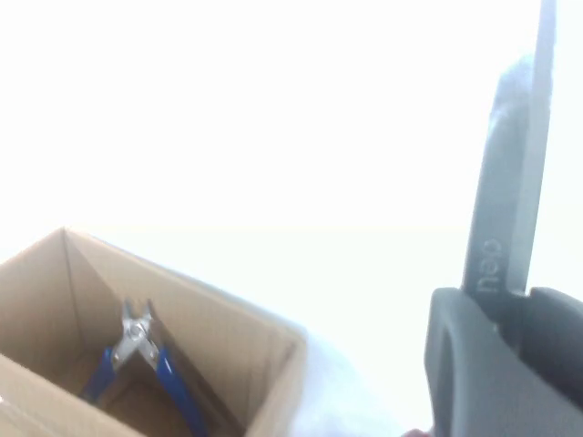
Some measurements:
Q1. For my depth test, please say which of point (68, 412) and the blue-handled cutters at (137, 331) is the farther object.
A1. the blue-handled cutters at (137, 331)

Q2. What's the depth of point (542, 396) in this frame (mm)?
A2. 72 millimeters

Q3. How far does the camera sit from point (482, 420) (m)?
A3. 0.064 meters

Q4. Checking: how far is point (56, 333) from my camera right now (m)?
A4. 0.421 meters

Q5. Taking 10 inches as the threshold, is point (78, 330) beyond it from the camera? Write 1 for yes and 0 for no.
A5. 1

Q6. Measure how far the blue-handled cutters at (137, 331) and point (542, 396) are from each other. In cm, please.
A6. 35.3 centimeters

